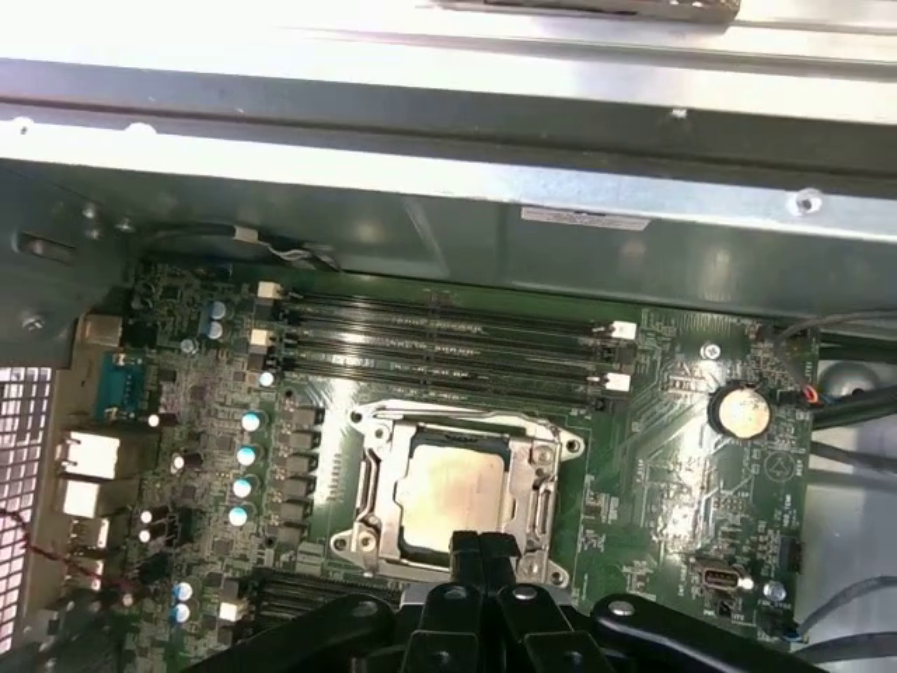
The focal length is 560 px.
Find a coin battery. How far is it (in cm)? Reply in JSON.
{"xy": [739, 410], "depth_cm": 22.8}
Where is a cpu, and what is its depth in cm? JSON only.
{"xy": [452, 485], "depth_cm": 23.5}
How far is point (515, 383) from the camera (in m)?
0.241
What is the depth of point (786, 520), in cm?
22.9
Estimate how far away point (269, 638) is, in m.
0.097
